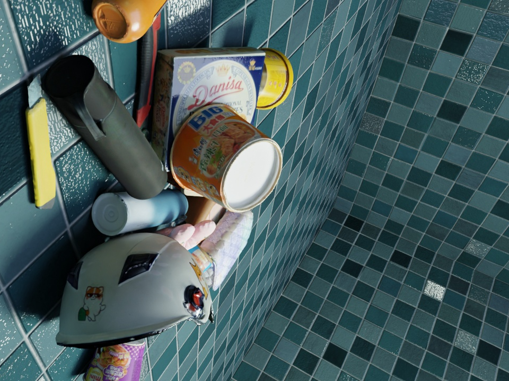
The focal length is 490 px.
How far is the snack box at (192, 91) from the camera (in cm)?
77.3
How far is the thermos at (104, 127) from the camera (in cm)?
61.5
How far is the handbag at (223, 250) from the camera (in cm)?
115.7
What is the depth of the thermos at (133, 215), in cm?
80.4
